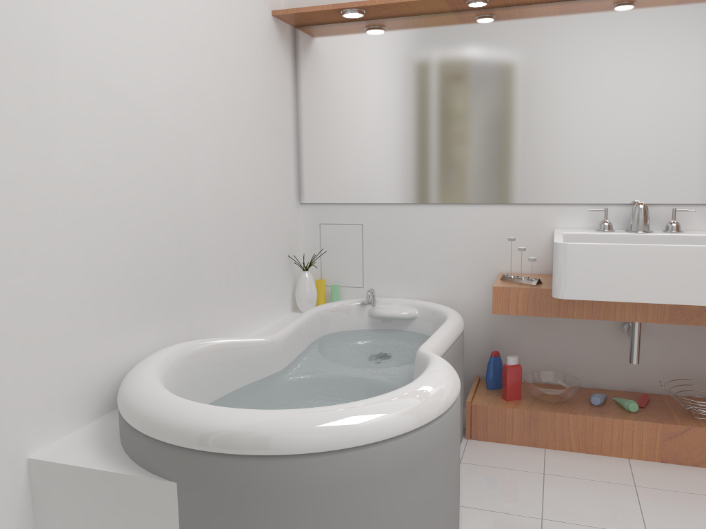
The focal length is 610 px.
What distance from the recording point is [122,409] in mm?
1595

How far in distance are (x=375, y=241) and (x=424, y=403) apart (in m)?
1.66

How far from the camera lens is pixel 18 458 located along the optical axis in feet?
5.11

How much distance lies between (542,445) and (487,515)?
62cm

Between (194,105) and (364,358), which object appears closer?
(194,105)

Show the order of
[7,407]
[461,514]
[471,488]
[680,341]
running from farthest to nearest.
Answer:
1. [680,341]
2. [471,488]
3. [461,514]
4. [7,407]

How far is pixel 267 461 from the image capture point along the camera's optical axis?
4.51 ft

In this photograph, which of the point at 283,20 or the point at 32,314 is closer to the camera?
the point at 32,314

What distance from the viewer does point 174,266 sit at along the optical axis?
218 cm

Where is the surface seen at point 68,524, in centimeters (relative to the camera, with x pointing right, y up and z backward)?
(-73, -67, -158)

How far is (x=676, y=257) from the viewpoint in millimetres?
2208

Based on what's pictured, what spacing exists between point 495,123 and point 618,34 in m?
0.63

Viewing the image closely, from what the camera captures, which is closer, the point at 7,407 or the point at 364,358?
the point at 7,407

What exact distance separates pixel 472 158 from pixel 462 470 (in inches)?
55.7

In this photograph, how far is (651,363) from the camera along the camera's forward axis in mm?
2802

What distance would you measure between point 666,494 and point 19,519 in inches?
84.5

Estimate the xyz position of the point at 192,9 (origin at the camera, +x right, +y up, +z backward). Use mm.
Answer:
(-584, 931, -2228)

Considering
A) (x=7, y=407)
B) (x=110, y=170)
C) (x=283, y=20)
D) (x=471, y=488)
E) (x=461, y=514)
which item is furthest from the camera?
(x=283, y=20)

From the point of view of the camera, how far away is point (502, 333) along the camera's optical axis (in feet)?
9.83

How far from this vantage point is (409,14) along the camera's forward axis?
2.87m

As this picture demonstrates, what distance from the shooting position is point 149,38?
2002mm

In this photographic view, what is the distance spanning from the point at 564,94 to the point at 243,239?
157 centimetres

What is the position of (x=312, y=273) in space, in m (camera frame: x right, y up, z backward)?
(-0.22, -0.05, -3.27)
